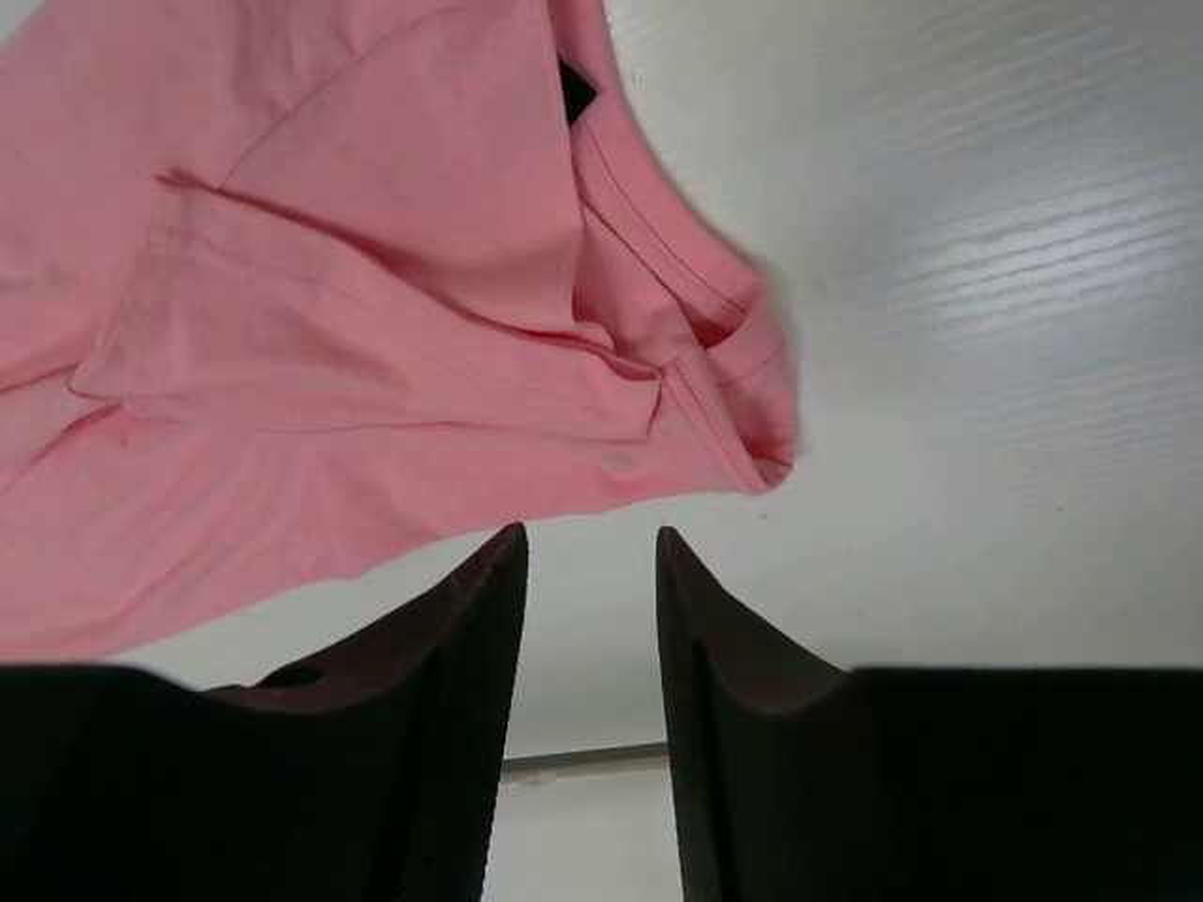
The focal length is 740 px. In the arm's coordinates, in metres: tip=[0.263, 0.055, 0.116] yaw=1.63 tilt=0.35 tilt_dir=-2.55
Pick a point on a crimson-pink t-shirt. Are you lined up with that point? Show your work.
Crimson-pink t-shirt: at (344, 311)
Spot straight below the gripper: (657, 345)
Error right in the image ≈ -0.106 m
Error up in the image ≈ 0.002 m
Image right, in the arm's axes = (cos(yaw), sin(yaw)) = (cos(1.63), sin(1.63)) = (-0.059, 0.998)
Image up, in the arm's axes = (-sin(yaw), cos(yaw)) = (-0.998, -0.059)
Move = error right * image right + error up * image up = -0.106 * (-0.059, 0.998) + 0.002 * (-0.998, -0.059) = (0.004, -0.106) m
Target = tip + move = (0.263, 0.055) + (0.004, -0.106) = (0.267, -0.051) m
Length of the move = sqrt(0.004^2 + (-0.106)^2) = 0.106 m
Lined up (within 0.02 m)? 0.106 >= 0.02, so no
